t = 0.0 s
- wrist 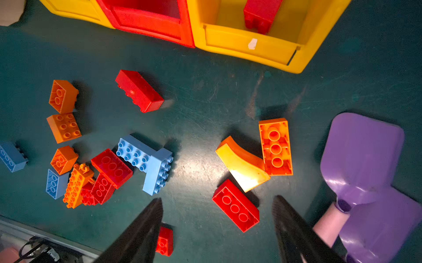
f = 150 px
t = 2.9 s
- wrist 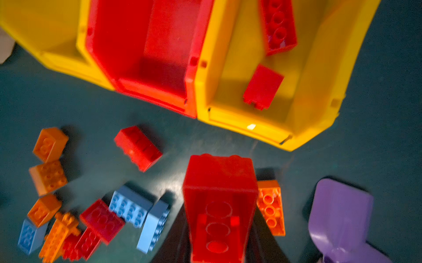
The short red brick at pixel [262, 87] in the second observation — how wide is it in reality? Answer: The breadth of the short red brick at pixel [262, 87] in the second observation is about 3.1 centimeters.
